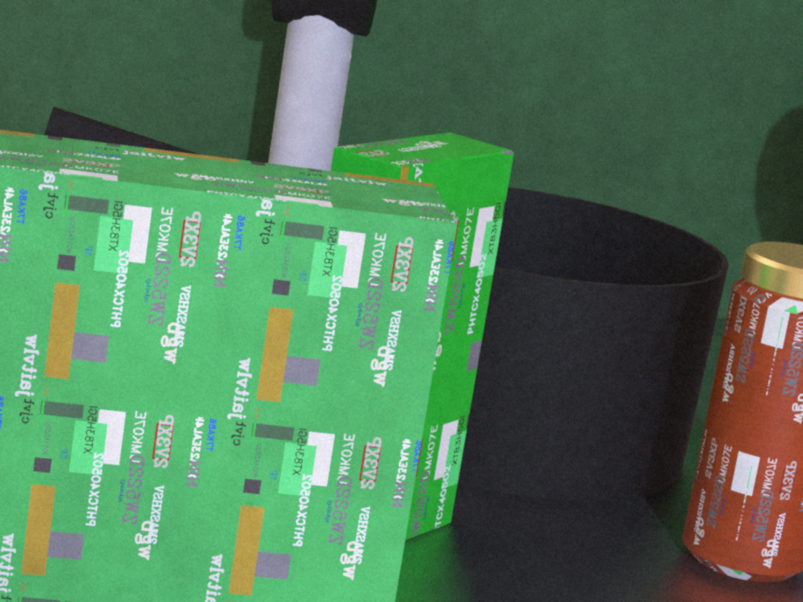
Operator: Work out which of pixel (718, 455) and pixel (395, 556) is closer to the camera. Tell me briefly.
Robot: I'd say pixel (395, 556).
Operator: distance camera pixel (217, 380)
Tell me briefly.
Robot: It's 80.5 centimetres away.
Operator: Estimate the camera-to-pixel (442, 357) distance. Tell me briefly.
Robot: Depth: 103.0 centimetres.
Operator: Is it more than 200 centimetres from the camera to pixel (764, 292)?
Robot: no
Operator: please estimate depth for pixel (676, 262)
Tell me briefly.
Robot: That's 125.2 centimetres.
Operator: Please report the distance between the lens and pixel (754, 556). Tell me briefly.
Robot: Its depth is about 105.8 centimetres.
